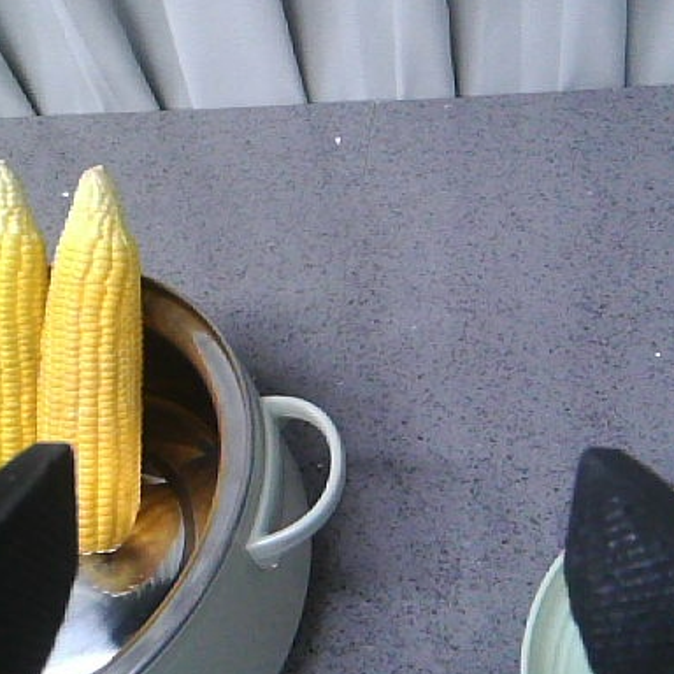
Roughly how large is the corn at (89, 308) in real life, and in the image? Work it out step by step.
True span: about 17.7 cm
Opposite edges: (89, 169), (89, 552)
Span in pixels = 552 - 169 = 383 px
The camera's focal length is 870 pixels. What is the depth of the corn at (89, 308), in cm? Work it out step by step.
Distance = focal length * true span / span in pixels = 870 * 17.7 / 383 = 40.2 cm
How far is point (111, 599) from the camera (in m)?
0.44
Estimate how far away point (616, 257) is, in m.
0.57
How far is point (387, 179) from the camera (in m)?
0.65
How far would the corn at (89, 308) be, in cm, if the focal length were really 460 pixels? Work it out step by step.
Distance = focal length * true span / span in pixels = 460 * 17.7 / 383 = 21.3 cm
